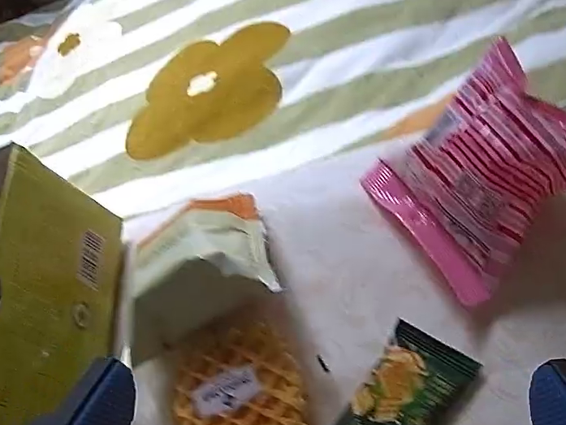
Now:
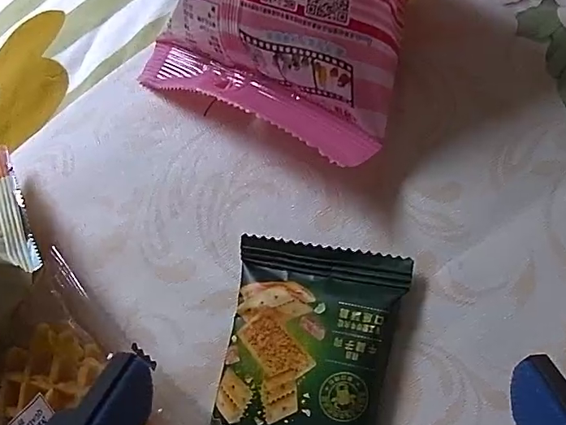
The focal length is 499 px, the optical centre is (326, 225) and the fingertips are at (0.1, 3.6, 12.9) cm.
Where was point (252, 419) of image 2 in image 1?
[368, 416]
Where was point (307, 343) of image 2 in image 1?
[412, 388]
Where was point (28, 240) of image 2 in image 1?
[271, 268]
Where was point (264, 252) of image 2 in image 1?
[407, 331]
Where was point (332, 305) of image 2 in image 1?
[432, 373]
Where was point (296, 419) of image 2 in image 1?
[391, 424]
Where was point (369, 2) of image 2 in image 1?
[512, 215]
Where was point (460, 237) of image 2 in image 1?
[513, 362]
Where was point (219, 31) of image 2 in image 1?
[422, 189]
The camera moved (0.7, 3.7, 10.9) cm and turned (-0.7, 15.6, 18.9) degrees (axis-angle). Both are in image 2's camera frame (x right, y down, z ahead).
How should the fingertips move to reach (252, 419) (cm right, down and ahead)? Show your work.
Match in image 1: (368, 416)
Lens distortion: too large to triangulate
Depth ≈ 12.6 cm
Right of the camera ≈ -2.0 cm
Down from the camera ≈ 5.2 cm
Offset = (right, down, depth) - fingertips = (-2.0, 5.2, 12.6) - (0.1, 3.6, 12.9) = (-2.1, 1.6, -0.3) cm
Would closing now pinch that exact spot? maybe
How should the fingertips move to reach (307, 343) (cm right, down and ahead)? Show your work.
Match in image 1: (412, 388)
Lens distortion: too large to triangulate
Depth ≈ 12.9 cm
Right of the camera = (x - centre x) × depth / focal length = (307 - 326) × 12.9 / 499 = -0.5 cm
Down from the camera = (y - centre y) × depth / focal length = (343 - 225) × 12.9 / 499 = 3.1 cm
Offset = (right, down, depth) - fingertips = (-0.5, 3.1, 12.9) - (0.1, 3.6, 12.9) = (-0.6, -0.5, 0.0) cm
Would closing now pinch that exact spot? yes
